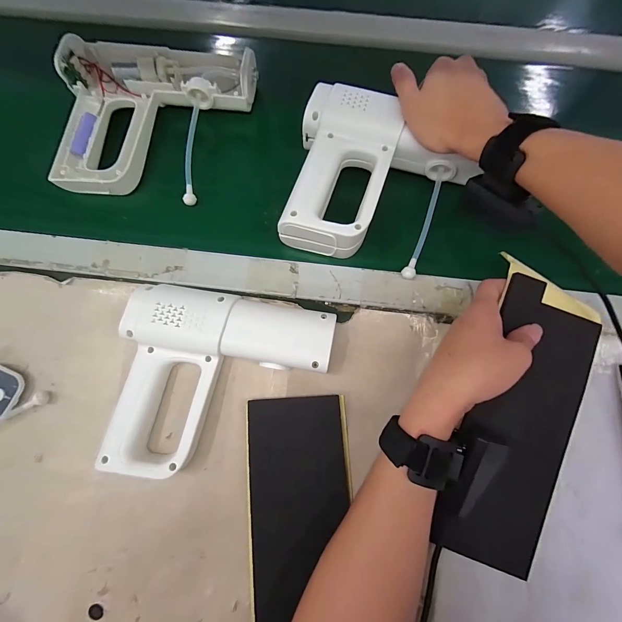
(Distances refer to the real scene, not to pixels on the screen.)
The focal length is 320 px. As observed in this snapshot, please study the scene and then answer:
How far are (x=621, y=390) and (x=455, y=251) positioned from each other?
211 millimetres

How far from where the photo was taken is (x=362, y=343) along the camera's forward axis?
0.33 meters

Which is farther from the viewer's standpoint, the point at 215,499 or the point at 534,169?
the point at 215,499

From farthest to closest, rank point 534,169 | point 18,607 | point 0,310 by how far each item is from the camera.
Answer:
point 0,310
point 18,607
point 534,169

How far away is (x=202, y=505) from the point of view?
307mm

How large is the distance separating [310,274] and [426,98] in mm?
200

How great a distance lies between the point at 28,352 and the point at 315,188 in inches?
13.64

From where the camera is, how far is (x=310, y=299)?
0.35 m

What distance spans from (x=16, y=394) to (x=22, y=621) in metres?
0.20

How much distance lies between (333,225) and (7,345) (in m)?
0.37

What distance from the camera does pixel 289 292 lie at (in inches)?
13.63

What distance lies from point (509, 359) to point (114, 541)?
0.39 metres

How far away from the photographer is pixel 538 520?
28.7 cm

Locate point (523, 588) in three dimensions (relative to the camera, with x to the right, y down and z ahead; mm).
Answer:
(186, 243, 282)

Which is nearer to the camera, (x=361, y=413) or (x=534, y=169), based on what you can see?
(x=534, y=169)

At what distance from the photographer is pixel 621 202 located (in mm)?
209

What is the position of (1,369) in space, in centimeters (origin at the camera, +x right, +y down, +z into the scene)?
(-31.6, 6.0, 32.9)

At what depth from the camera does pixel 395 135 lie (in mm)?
335

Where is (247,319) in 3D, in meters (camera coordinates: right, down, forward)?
(-0.064, 0.008, 0.324)

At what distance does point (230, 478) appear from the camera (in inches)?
12.28

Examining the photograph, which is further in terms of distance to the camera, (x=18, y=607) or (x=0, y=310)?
(x=0, y=310)

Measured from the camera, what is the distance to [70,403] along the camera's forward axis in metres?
0.33

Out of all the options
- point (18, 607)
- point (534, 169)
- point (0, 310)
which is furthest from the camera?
point (0, 310)
